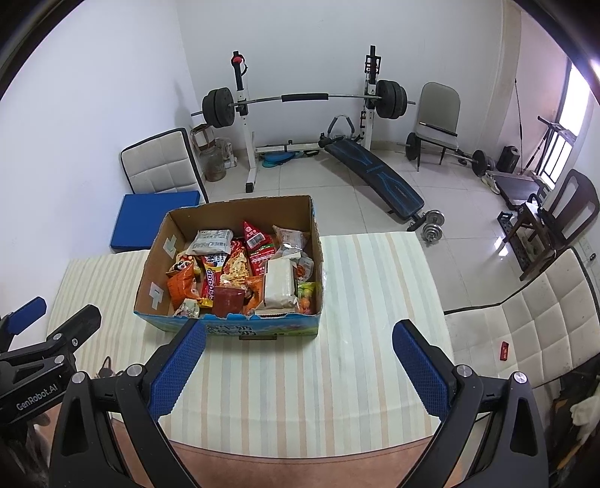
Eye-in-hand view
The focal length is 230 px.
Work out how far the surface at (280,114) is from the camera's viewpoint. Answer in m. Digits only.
1.737
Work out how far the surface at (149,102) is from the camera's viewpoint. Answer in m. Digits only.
0.954
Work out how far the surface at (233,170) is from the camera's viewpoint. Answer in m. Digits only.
2.031
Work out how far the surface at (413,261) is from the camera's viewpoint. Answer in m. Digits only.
0.493
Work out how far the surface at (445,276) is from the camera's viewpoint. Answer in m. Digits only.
1.158
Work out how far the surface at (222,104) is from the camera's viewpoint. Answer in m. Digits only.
1.277
